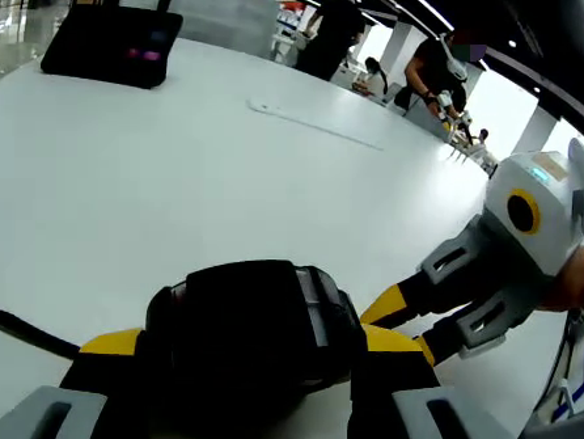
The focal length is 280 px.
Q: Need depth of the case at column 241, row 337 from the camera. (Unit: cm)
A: approx. 7.7 cm
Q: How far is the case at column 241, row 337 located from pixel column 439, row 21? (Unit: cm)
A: approx. 648.5 cm
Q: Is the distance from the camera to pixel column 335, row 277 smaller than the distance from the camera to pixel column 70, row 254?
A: no
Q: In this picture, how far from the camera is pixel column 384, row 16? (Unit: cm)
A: approx. 503.8 cm
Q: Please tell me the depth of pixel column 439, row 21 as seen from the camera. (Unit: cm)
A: approx. 403.3 cm
